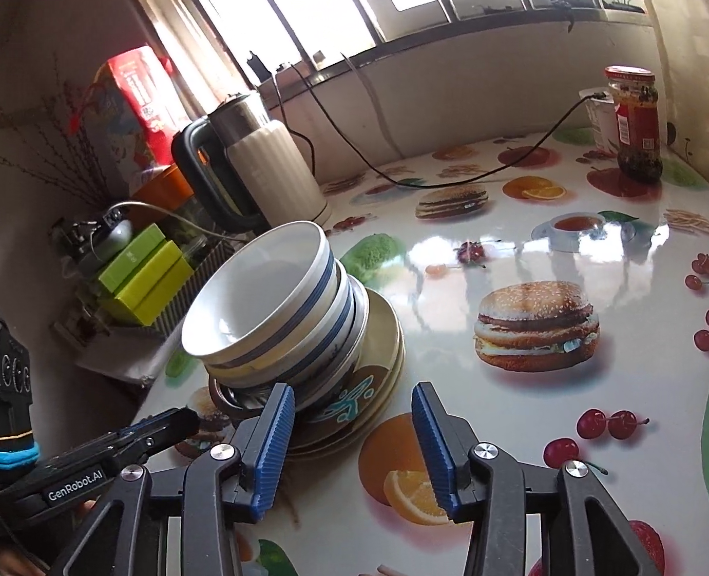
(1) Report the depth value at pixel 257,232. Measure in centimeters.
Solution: 45.4 cm
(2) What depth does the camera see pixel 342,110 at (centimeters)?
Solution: 53.9 cm
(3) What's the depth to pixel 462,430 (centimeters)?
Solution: 8.4 cm
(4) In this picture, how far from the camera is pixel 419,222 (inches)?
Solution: 14.4 in
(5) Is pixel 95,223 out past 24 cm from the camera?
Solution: yes
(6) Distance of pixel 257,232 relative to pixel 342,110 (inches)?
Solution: 11.8 in
